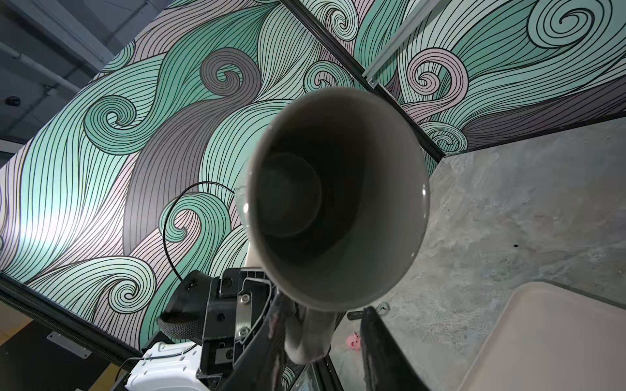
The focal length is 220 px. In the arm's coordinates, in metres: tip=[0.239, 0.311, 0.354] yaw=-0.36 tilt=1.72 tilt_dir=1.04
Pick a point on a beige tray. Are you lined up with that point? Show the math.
Beige tray: at (555, 344)
Going straight down, the gripper lands: below the image
Gap right in the image ≈ 0.072 m
Gap up in the image ≈ 0.153 m
Image right, in the arm's axes = (cos(yaw), sin(yaw)) = (cos(-0.36), sin(-0.36)) = (0.936, -0.352)
Image up, in the arm's axes = (-sin(yaw), cos(yaw)) = (0.352, 0.936)
Move = gap right × image right + gap up × image up = 0.072 × (0.936, -0.352) + 0.153 × (0.352, 0.936) = (0.121, 0.118) m
New position = tip + move = (0.239, 0.311) + (0.121, 0.118) = (0.360, 0.429) m
Length of the move = √(0.121² + 0.118²) = 0.169 m
Lined up (within 0.02 m)? 0.169 ≥ 0.02, so no
